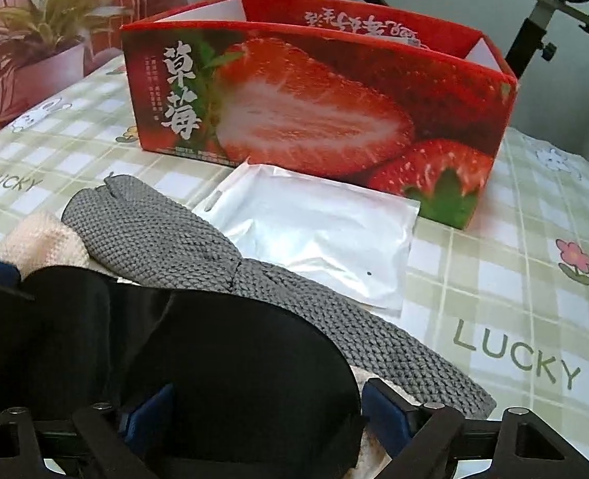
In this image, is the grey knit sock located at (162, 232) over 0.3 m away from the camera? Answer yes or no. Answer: No
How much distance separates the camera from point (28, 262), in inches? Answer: 7.9 in
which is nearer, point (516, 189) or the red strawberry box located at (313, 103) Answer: The red strawberry box located at (313, 103)
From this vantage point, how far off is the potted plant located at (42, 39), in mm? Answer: 496 mm
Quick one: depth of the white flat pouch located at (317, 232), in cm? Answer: 25.7 cm
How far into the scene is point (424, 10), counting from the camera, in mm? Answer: 1113 mm
